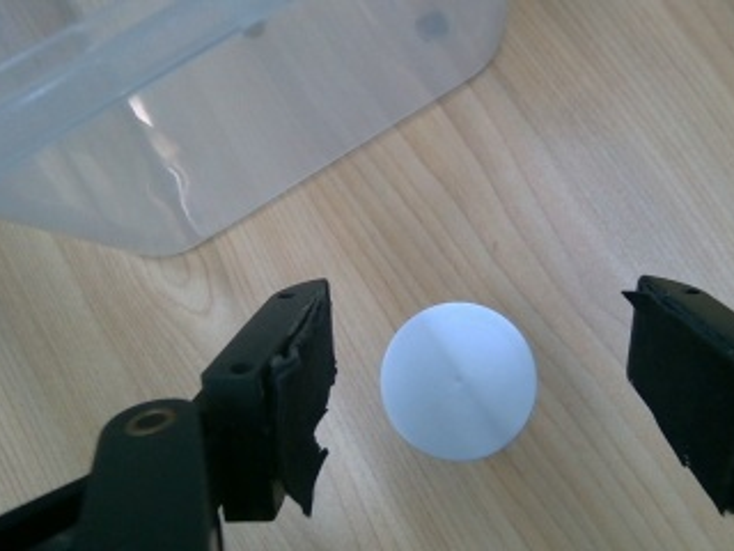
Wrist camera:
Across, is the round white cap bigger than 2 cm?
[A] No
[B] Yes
B

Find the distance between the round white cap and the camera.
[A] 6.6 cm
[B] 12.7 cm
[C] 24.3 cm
B

